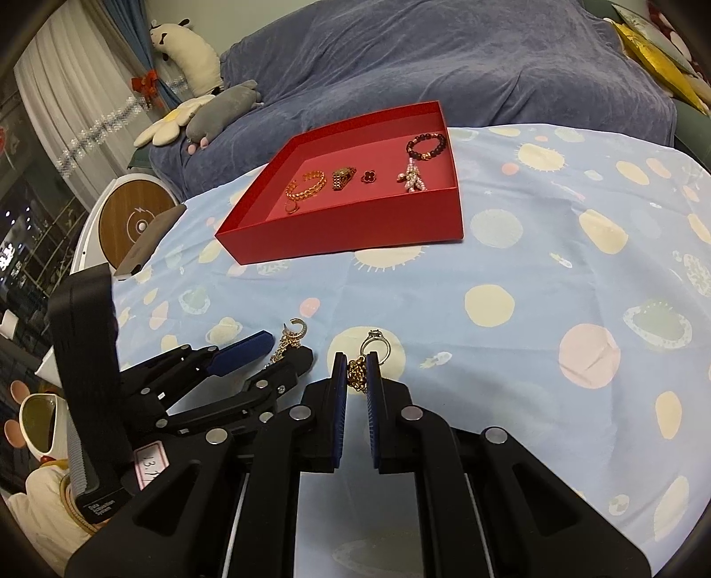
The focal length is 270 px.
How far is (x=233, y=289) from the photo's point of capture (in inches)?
10.56

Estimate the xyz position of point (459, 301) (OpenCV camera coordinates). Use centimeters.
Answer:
(7.1, 0.9, 17.8)

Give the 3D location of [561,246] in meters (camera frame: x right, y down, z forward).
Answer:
(0.162, -0.033, 0.170)

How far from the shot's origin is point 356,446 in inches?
5.55

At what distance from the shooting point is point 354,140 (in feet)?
1.233

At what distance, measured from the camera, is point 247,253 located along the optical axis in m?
0.271

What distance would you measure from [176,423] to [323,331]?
12.4cm

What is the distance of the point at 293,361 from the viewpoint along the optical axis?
0.543ft

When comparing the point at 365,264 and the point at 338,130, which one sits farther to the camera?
the point at 338,130

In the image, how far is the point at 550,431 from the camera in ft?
0.347

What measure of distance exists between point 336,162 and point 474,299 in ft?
0.973

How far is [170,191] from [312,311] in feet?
4.209

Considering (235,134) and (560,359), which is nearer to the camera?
(560,359)

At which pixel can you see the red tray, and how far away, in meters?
(347, 231), 0.223 meters

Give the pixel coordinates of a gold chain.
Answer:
(356, 376)

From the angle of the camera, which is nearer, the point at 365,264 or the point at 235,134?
the point at 365,264

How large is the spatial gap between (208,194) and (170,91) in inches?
58.70

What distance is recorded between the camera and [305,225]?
8.86 inches

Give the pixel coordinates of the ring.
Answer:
(378, 349)

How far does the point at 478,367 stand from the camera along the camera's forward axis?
0.146 meters
